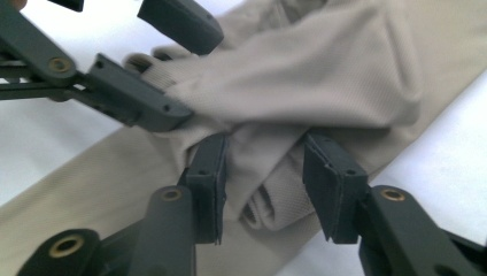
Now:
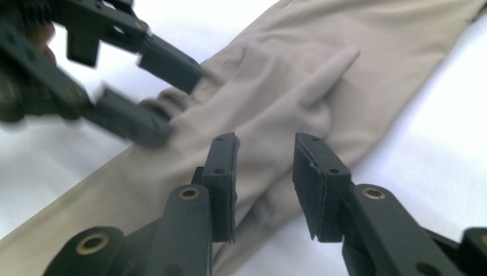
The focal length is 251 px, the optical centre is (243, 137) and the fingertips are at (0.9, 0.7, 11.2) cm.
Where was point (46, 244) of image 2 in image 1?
[32, 229]
